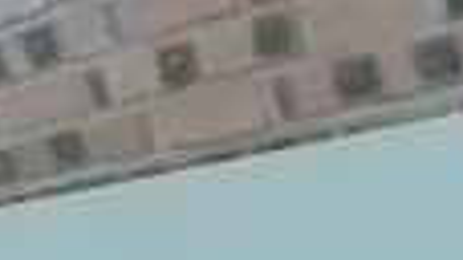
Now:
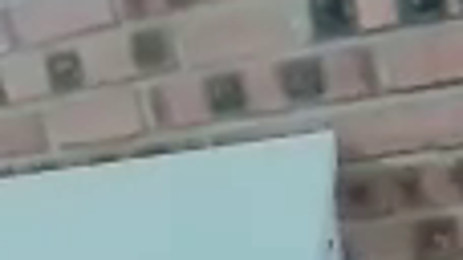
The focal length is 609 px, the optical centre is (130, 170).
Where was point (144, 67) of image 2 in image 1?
[266, 55]
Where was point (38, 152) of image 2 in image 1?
[143, 155]
